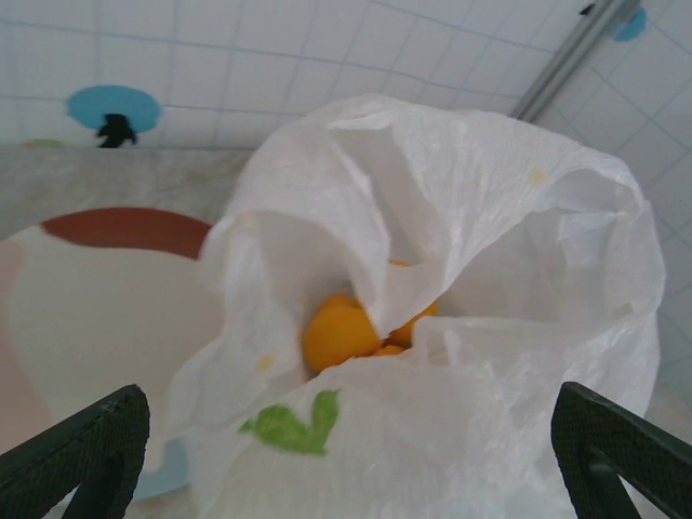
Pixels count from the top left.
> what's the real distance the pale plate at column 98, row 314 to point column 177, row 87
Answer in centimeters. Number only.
26.0
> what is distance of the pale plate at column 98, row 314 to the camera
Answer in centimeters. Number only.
33.3
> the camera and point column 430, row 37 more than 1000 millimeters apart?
no
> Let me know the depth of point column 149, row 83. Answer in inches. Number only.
17.3
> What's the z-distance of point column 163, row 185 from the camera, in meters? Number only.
0.444
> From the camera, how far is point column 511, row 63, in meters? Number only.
0.644
